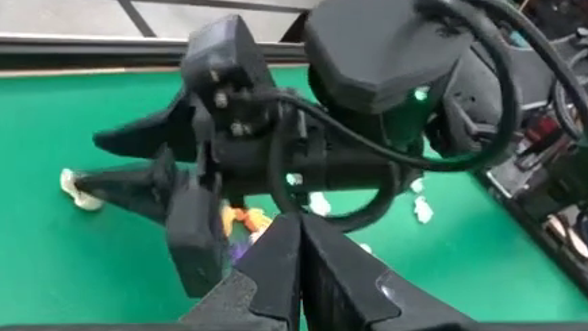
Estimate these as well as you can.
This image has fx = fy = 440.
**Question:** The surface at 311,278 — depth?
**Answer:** 8.8 cm

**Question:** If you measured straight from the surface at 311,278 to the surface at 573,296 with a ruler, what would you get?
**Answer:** 68.5 cm

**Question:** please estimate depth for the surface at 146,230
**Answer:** 30.7 cm

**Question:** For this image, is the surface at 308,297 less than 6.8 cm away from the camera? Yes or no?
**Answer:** no

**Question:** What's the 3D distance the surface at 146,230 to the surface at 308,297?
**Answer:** 24.4 cm

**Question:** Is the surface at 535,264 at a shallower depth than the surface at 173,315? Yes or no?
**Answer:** no

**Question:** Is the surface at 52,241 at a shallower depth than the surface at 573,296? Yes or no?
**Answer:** yes

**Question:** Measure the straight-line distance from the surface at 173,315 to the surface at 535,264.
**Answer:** 54.9 cm

